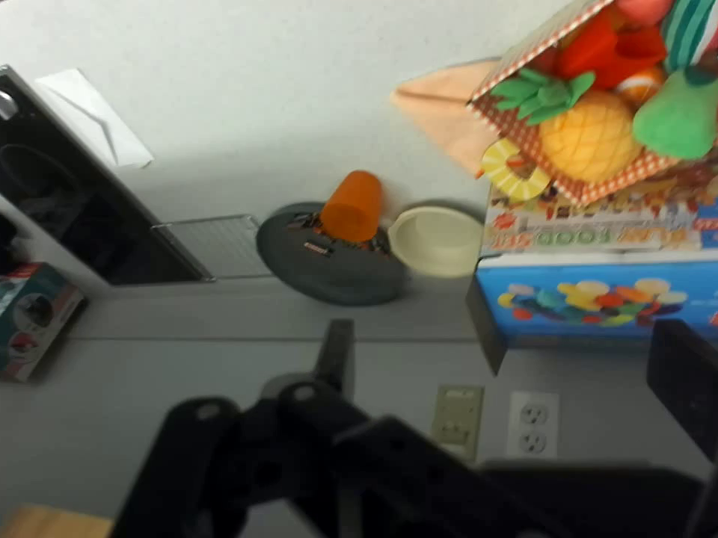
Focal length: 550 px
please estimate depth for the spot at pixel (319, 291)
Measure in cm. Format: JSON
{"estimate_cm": 101.2}
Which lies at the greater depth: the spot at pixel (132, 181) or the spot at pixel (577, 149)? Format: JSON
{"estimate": "spot at pixel (132, 181)"}
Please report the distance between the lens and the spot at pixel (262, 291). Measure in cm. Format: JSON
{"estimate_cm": 115.4}
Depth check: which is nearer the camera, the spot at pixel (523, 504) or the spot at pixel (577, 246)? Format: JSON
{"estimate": "spot at pixel (523, 504)"}
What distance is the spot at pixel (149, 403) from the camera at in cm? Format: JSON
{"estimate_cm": 112.0}
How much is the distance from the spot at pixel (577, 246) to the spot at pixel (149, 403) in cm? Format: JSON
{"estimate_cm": 89.8}
